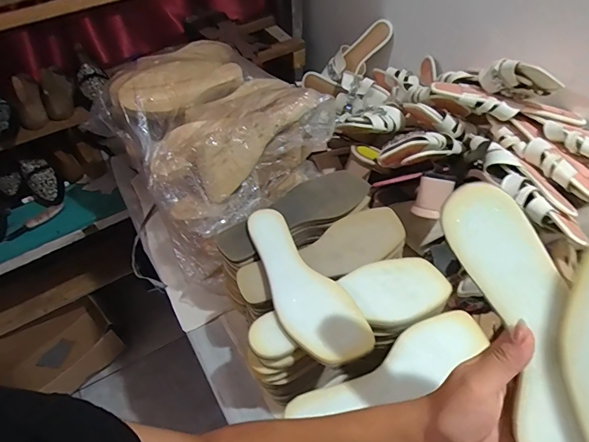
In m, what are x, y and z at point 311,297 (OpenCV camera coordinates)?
(0.020, 0.090, 0.474)

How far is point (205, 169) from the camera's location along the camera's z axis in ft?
1.920

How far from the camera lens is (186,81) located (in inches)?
26.56

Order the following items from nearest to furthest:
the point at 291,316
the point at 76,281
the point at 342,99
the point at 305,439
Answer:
the point at 305,439
the point at 291,316
the point at 342,99
the point at 76,281

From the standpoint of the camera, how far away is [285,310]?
1.517 ft

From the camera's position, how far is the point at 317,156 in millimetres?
850

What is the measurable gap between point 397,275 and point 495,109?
353mm

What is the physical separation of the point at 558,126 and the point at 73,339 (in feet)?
5.469

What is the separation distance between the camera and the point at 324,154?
846mm

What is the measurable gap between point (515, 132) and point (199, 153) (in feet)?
1.674

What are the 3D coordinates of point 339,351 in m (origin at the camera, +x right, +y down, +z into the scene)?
(0.047, 0.137, 0.421)

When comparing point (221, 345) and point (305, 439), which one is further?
point (221, 345)

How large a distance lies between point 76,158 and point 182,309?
2.388 feet

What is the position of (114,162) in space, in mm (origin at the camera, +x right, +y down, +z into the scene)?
(-432, -139, 961)

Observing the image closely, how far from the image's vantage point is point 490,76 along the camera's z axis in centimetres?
65.7

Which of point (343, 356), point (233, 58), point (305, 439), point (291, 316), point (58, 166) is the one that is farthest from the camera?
point (58, 166)

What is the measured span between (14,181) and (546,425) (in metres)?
1.243

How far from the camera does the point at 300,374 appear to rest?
496 mm

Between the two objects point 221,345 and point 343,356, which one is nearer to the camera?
point 343,356

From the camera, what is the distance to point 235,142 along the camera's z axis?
585mm

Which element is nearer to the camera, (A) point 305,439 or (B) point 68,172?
(A) point 305,439

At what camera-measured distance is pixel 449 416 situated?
25.5 cm

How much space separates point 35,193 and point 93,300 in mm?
541
